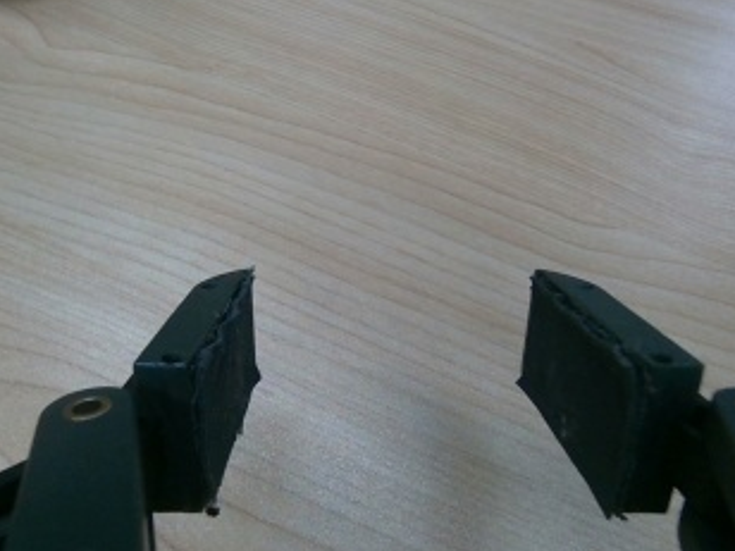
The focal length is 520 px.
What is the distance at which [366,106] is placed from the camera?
0.192 m

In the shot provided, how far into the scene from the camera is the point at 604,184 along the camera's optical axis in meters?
0.178

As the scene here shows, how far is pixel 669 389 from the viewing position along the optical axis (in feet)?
0.228

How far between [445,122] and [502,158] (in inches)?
0.99

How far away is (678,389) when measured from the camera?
0.070 metres

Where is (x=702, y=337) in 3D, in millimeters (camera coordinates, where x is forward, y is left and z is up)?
(148, -93, -17)

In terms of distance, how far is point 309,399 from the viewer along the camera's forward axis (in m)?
0.130

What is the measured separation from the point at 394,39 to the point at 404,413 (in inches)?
6.23

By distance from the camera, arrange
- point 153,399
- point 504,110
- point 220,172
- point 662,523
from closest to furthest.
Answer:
point 153,399
point 662,523
point 220,172
point 504,110

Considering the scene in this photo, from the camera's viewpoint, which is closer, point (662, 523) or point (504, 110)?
point (662, 523)

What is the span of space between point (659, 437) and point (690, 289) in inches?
4.05

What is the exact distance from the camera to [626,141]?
19.0 cm

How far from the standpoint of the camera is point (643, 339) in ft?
0.246

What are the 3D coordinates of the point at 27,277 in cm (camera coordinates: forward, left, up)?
(14.2, 9.6, -0.1)

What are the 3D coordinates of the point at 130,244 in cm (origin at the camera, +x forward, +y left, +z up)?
(15.1, 7.1, 0.9)

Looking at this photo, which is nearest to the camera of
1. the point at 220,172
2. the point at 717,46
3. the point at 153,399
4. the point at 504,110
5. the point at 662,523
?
the point at 153,399

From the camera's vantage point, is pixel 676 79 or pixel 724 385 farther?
pixel 676 79

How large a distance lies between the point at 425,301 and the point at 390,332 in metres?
0.014

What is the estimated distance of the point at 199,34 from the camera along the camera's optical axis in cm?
20.9

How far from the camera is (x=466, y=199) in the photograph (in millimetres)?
170

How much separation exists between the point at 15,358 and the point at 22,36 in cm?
14.6

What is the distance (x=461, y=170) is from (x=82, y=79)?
145mm
